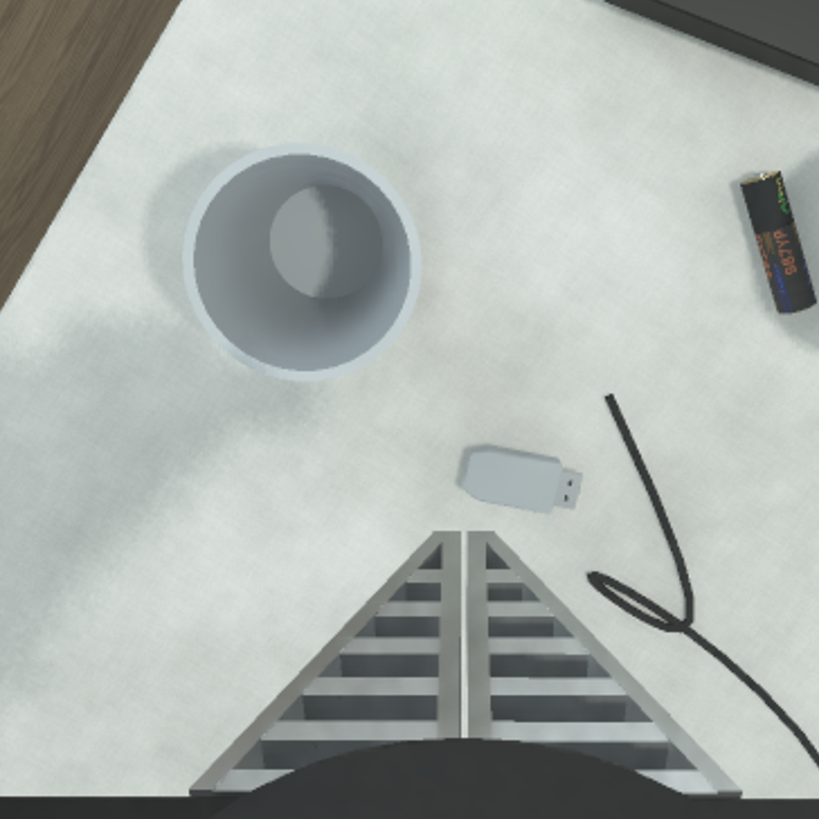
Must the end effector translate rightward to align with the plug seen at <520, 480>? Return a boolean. True
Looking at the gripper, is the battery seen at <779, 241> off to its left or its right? Right
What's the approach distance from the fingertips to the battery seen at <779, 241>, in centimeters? Roughly 22.3 centimeters
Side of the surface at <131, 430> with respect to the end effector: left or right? Left
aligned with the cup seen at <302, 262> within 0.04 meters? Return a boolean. False
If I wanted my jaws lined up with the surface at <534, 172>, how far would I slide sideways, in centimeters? Right by 2.6 centimeters
